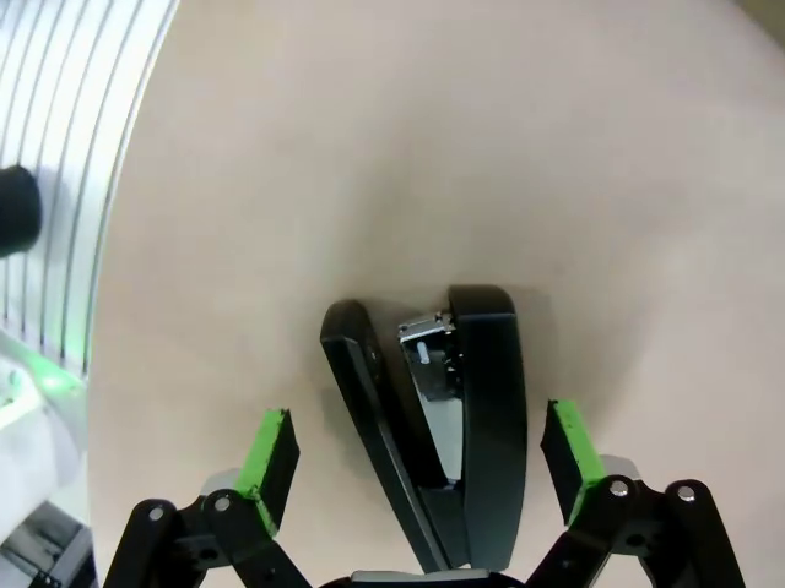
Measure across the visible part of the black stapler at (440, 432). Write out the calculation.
Real size ≈ 5.0 cm
Edges: (363, 442), (526, 422)
Apparent size = sqrt((526 - 363)^2 + (442 - 422)^2) = 164 px
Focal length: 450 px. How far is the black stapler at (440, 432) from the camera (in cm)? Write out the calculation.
Depth = focal length * real size / apparent size = 450 * 5.0 / 164 = 13.7 cm
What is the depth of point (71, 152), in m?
0.273
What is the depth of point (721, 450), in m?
0.158
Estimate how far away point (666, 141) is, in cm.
12.2
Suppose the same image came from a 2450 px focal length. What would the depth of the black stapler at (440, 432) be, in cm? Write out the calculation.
Depth = focal length * real size / apparent size = 2450 * 5.0 / 164 = 74.7 cm
